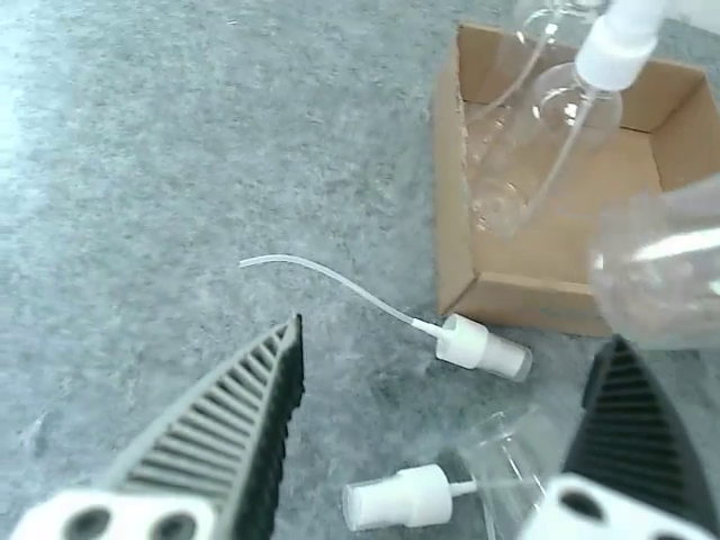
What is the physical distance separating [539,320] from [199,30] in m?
0.328

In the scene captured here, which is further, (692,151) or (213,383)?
(692,151)

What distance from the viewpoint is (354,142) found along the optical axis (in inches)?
14.61

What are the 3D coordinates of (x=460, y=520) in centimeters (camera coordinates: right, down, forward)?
(5.1, 12.7, 26.3)

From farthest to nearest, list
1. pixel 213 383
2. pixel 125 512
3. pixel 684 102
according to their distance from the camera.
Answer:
1. pixel 684 102
2. pixel 213 383
3. pixel 125 512

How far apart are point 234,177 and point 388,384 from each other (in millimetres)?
170

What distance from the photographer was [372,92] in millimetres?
395

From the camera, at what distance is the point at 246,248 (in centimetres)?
31.7

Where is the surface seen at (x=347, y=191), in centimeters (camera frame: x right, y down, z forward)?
(-1.0, -5.6, 35.0)

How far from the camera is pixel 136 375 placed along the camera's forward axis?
27.4cm

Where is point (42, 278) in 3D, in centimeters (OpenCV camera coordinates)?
(-18.1, 0.3, 29.0)

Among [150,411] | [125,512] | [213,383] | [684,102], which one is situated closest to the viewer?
[125,512]

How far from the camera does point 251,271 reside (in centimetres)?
31.0

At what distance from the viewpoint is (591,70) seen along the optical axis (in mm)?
226

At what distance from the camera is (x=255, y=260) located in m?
0.310

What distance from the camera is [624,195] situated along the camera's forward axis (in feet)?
1.227

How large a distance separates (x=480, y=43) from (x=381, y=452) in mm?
267

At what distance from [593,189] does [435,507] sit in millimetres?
256

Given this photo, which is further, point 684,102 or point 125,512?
point 684,102

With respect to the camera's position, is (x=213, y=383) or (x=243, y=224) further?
(x=243, y=224)

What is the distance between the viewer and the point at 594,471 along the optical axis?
89 millimetres

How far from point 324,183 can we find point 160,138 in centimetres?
11.5

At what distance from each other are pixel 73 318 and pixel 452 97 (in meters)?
0.260
